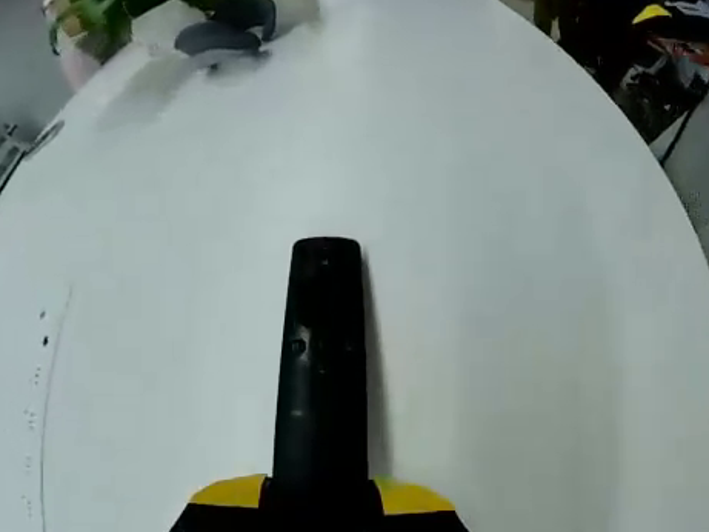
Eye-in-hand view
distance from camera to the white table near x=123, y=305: 19.6 cm
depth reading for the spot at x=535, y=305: 16.6 cm
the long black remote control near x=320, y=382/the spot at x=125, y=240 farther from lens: The spot at x=125, y=240
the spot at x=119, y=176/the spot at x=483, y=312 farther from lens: The spot at x=119, y=176
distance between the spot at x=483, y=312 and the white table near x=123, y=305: 24.3 cm
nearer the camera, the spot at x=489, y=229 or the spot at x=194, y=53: The spot at x=489, y=229
